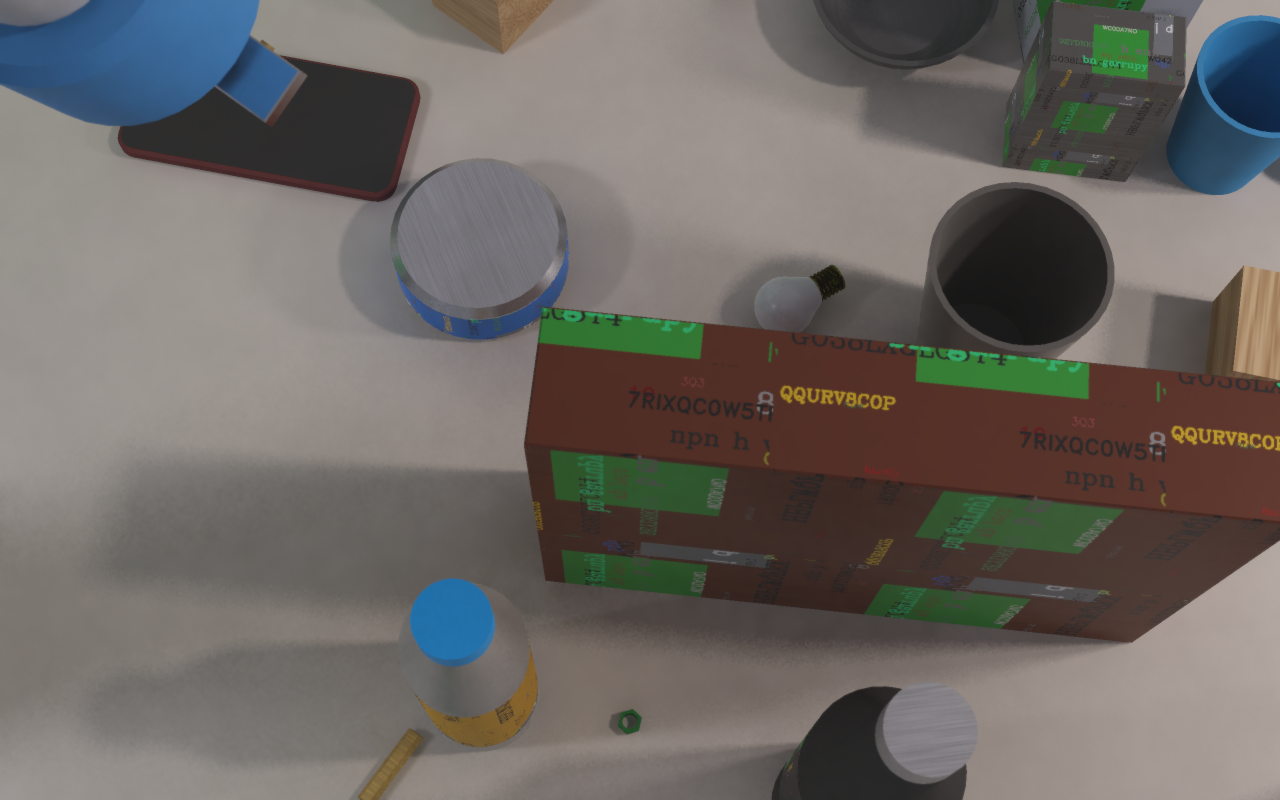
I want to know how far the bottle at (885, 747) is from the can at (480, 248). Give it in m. approx 0.358 m
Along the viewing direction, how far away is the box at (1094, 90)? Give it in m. Around 0.777 m.
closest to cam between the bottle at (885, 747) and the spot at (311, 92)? I'd say the bottle at (885, 747).
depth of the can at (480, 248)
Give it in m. Depth: 0.798 m.
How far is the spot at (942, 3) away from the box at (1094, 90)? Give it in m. My estimate is 0.135 m.
